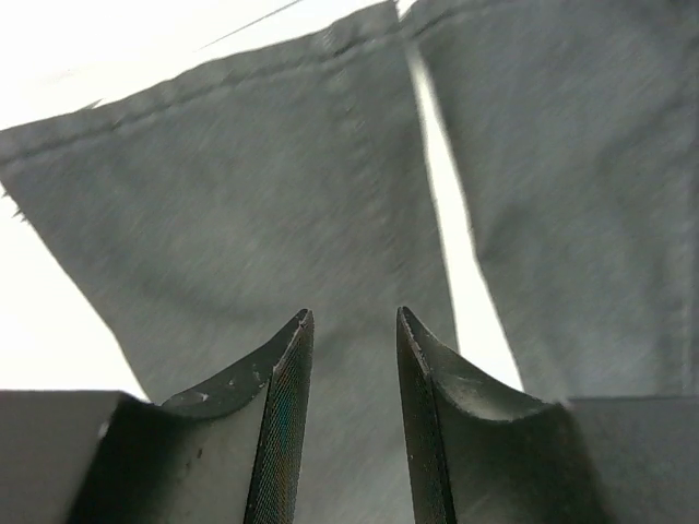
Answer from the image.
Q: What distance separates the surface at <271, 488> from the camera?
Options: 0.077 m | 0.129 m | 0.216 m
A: 0.077 m
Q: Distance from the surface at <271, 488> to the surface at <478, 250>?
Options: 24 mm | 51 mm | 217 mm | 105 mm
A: 217 mm
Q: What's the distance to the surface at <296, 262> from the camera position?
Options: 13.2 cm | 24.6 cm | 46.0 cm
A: 24.6 cm
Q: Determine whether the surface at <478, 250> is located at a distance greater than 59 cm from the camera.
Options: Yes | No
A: No
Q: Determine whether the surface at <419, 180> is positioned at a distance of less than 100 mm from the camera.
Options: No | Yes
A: No
